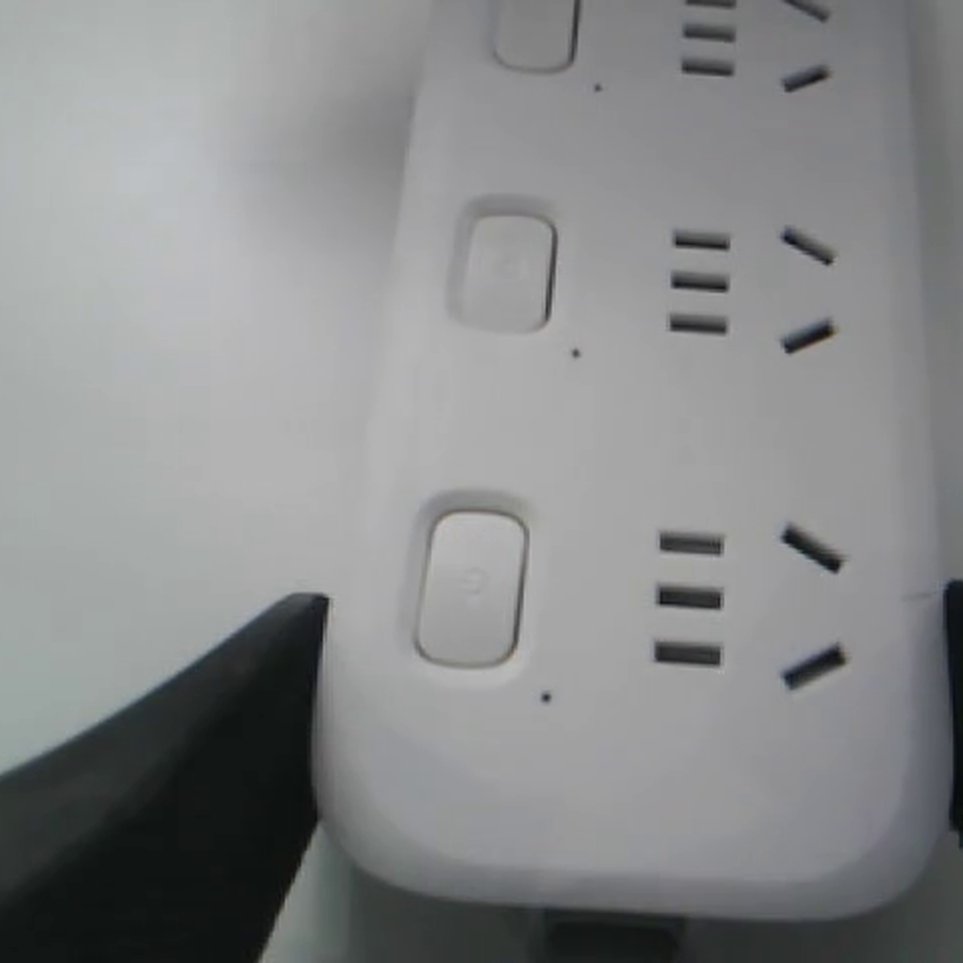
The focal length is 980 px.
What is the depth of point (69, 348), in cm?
15.8
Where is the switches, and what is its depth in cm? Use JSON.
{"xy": [476, 586], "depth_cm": 10.7}
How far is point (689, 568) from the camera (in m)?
0.11
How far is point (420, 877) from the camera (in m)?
0.10
